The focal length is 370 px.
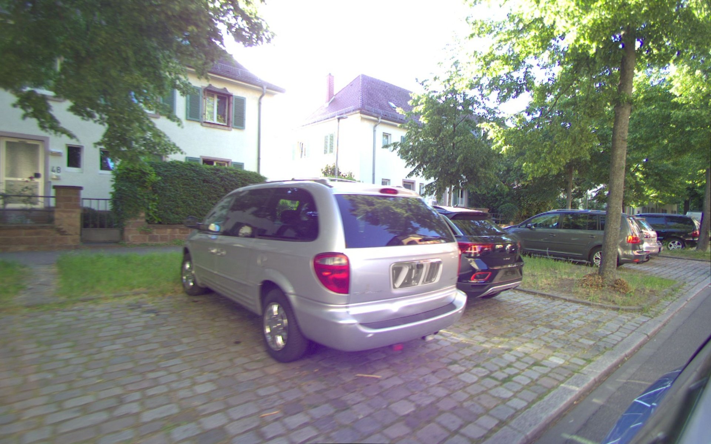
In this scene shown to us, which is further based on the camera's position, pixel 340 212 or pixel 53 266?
pixel 53 266

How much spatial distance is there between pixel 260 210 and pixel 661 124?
18.4 m

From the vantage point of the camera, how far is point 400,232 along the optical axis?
3286mm

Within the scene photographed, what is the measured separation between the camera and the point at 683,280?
8.42 meters

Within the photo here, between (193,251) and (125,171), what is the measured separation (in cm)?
639

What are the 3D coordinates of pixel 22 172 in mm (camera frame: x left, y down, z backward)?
(10501, -1404, -11752)

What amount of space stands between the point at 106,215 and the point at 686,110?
20.1 meters

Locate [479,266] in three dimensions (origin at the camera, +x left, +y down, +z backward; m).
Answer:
(-1.77, 0.65, -5.06)

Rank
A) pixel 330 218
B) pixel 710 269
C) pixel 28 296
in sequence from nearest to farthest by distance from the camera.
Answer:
pixel 330 218 → pixel 28 296 → pixel 710 269

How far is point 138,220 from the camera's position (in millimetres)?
10235

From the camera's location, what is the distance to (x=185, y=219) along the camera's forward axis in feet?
17.4

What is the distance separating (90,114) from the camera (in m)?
6.34

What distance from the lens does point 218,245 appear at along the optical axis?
4.71 m

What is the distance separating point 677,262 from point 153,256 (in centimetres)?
1590

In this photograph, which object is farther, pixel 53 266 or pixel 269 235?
pixel 53 266

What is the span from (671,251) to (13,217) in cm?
2299

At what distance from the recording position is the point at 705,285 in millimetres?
8302

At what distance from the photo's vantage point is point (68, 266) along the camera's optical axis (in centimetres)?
641

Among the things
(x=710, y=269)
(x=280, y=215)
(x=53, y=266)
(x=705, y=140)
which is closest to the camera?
(x=280, y=215)

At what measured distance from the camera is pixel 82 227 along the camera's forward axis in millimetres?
9716

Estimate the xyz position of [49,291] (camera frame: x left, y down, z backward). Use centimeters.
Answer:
(440, 104, -537)

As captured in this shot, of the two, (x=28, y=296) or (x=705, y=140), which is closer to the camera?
(x=28, y=296)

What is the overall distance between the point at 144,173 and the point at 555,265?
11531mm
